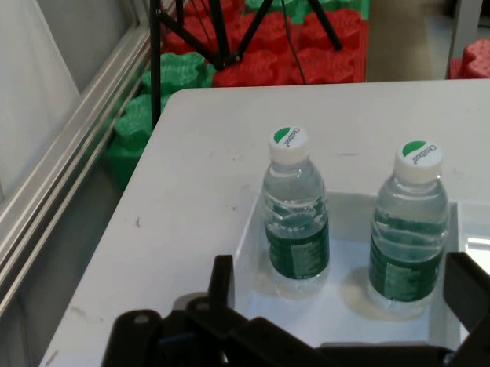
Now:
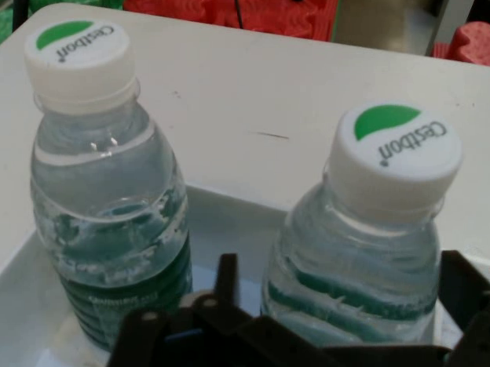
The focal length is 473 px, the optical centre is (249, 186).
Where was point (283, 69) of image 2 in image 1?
[343, 108]
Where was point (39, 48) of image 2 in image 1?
[276, 141]
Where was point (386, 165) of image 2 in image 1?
[416, 163]
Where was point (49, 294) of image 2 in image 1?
[252, 259]
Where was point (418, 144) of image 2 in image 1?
[426, 154]
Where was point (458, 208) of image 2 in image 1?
[476, 181]
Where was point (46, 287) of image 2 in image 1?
[251, 254]
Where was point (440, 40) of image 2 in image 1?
[458, 47]
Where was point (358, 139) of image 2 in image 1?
[404, 156]
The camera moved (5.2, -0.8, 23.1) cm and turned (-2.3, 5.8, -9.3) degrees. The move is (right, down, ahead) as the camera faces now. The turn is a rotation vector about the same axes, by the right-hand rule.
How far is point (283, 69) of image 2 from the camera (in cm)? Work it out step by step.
Match in image 1: (343, 108)
Lens distortion: small
Without the rotation = (343, 108) rotated by (2.3, -5.8, 9.3) degrees = (307, 102)
Parallax in y = 102 - 69 = 33 px
Pixels from centre = 102 - 186 = -84 px
Depth = (focal length · move down - pixels from centre · move ahead) / parallax = (473 · (-0.8) - (-84) · 23.1) / 33 = (-378.4 - (-1940.4)) / 33 = 1562 / 33 = 47.3 cm
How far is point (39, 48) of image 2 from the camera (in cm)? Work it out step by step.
Match in image 1: (276, 141)
Lens distortion: small
Without the rotation = (276, 141) rotated by (2.3, -5.8, 9.3) degrees = (237, 123)
Parallax in x = 237 - 39 = 198 px
Pixels from centre = 237 - 249 = -12 px
Depth = (focal length · move right - pixels from centre · move ahead) / parallax = (473 · 5.2 - (-12) · 23.1) / 198 = (2459.6 - (-277.2)) / 198 = 2736.8 / 198 = 13.8 cm
